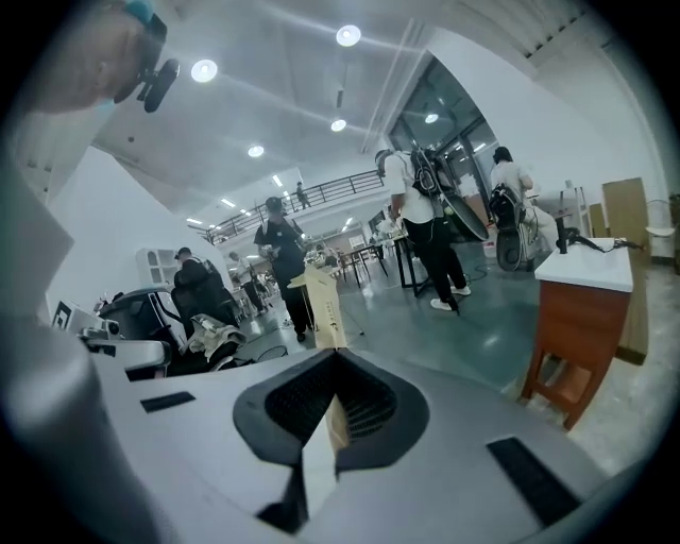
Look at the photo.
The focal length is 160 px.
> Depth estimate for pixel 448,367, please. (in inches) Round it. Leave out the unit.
29
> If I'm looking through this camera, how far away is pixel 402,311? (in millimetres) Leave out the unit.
1615
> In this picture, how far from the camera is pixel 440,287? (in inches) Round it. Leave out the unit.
50
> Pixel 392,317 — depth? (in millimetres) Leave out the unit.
1578
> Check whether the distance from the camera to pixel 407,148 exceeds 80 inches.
Yes
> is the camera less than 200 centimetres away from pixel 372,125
No
